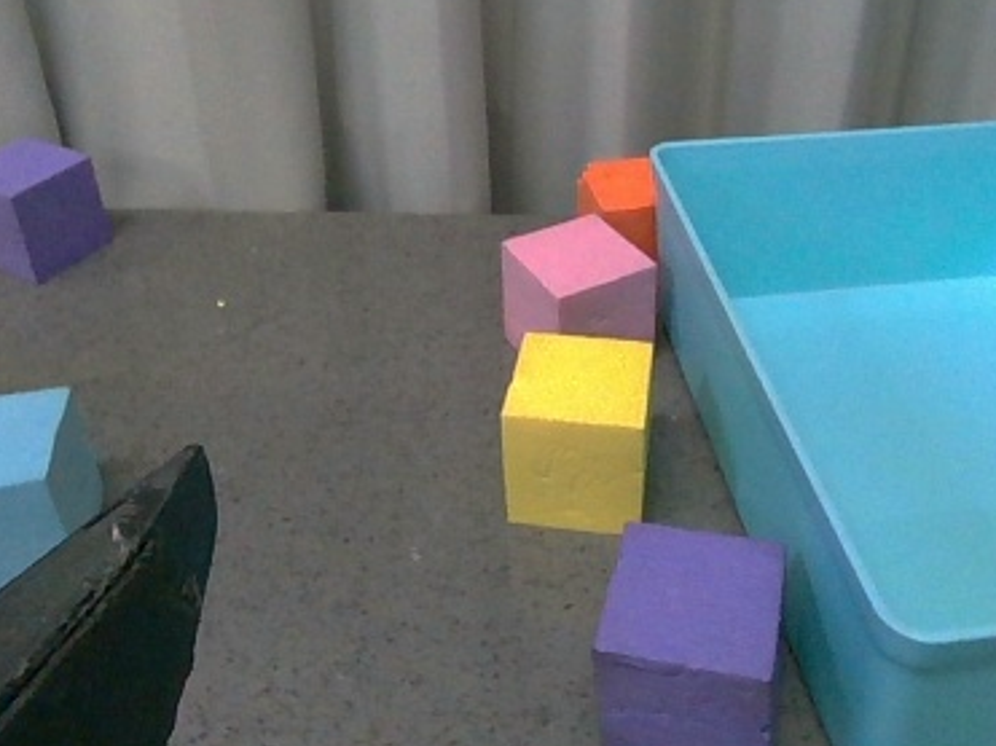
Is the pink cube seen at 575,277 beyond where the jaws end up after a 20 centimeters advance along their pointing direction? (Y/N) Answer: Y
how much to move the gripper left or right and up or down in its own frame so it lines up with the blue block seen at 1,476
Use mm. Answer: Left by 217 millimeters, then down by 215 millimeters
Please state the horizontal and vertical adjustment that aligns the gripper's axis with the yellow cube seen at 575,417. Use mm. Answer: Right by 4 millimeters, then down by 208 millimeters
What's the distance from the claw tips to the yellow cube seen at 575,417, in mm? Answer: 333 millimeters
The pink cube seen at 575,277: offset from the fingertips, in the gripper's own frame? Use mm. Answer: Right by 7 millimeters, then down by 212 millimeters, then forward by 370 millimeters
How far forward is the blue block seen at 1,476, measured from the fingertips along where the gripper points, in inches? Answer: 9.1 inches
